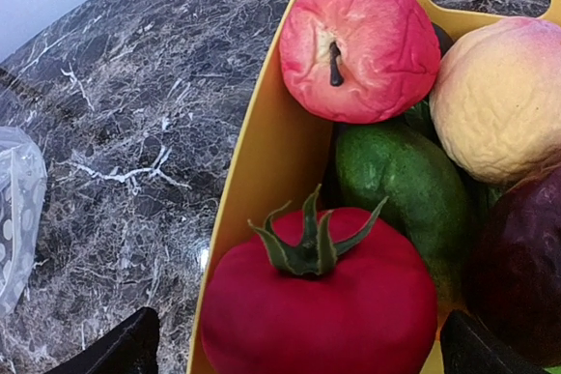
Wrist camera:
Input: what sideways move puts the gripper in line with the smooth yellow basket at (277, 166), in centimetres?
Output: 1.0cm left.
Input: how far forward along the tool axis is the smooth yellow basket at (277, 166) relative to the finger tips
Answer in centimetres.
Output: 6.5cm.
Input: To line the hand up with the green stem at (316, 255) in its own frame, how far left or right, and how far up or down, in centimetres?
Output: 0.4cm right, 2.4cm up.
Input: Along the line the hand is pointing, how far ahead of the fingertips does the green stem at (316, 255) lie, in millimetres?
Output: 11mm.
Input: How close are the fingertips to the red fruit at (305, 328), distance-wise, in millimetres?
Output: 20mm.
